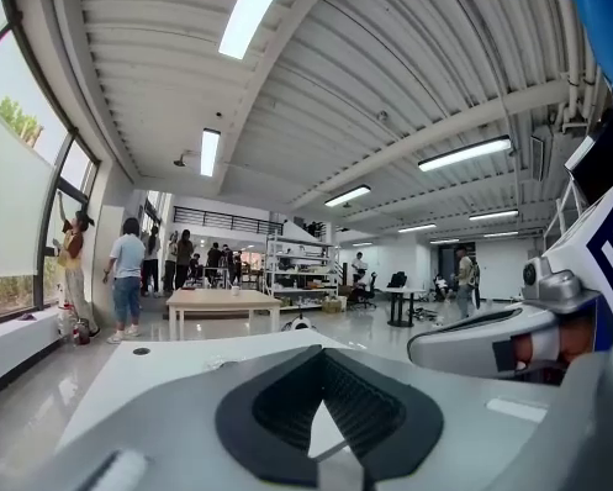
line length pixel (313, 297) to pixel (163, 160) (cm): 470
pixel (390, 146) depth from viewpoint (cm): 238
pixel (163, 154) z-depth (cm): 274
